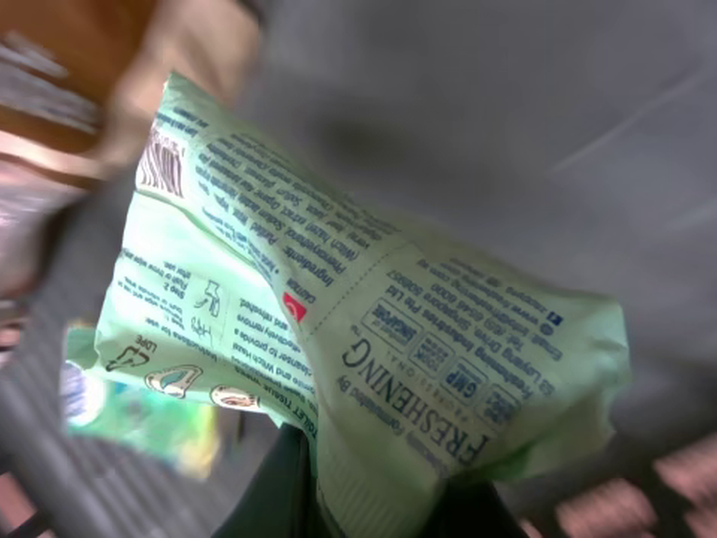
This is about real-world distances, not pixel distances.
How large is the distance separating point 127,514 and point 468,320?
24.2 cm

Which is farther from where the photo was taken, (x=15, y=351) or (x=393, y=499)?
(x=15, y=351)

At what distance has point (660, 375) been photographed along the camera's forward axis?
0.165 meters

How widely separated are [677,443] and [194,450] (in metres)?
0.173

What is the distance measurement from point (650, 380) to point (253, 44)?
7.38 inches

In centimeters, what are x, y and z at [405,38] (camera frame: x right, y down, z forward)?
(1.7, -8.2, 17.2)

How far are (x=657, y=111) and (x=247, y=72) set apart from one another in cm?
14.5

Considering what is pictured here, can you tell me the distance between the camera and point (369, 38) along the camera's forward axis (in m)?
0.175

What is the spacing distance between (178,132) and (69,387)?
15.2cm

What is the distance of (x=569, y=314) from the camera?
0.273 ft

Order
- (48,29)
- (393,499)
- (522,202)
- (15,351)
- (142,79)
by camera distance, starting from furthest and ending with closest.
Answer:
(15,351) > (522,202) > (142,79) > (48,29) > (393,499)

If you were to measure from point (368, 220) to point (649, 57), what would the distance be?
0.400ft

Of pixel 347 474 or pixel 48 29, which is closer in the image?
pixel 347 474

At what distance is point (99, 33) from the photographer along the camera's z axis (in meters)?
0.131

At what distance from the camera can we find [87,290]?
0.226m

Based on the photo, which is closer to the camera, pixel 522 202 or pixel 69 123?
pixel 69 123

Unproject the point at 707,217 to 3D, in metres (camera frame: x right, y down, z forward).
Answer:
(0.112, -0.017, 0.155)

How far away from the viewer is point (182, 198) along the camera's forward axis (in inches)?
4.08

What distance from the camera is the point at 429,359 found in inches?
3.21

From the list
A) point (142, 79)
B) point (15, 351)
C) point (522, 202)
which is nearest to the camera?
point (142, 79)

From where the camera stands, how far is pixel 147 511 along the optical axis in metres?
0.242

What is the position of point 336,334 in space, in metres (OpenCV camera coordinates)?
(-0.004, 0.011, 0.085)

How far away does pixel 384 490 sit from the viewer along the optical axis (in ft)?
0.254
